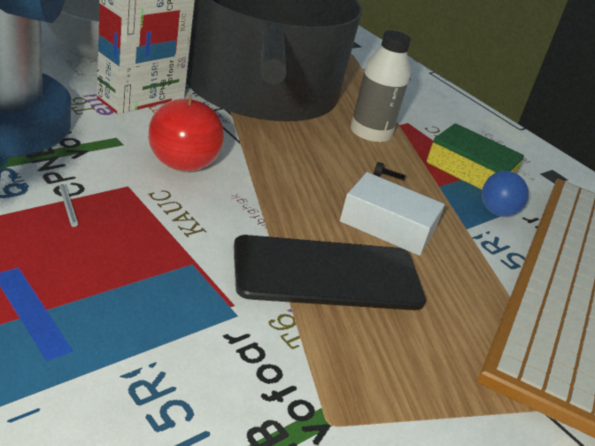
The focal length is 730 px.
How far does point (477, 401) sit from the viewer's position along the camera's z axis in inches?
21.29

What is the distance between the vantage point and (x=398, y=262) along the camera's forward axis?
64.8 centimetres

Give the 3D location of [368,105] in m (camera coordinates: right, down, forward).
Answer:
(0.080, -0.132, 0.820)

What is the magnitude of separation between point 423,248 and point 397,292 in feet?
0.263

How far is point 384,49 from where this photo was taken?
0.795 meters

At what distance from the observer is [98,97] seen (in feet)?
2.622

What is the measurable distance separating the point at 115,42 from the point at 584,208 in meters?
0.518

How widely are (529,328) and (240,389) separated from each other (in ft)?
0.806

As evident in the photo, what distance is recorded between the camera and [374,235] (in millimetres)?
687

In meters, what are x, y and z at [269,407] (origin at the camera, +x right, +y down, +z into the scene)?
(-0.019, 0.127, 0.503)

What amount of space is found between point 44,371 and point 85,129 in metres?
0.323

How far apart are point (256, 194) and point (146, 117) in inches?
6.71

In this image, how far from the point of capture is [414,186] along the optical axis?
30.58 inches

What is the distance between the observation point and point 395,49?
0.787 metres

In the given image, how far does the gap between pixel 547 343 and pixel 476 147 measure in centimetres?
29.0

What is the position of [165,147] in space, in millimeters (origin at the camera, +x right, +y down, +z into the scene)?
(-123, -70, 682)

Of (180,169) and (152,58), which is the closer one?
(180,169)

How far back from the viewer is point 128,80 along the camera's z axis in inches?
30.27

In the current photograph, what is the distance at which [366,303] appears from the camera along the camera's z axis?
23.57 inches
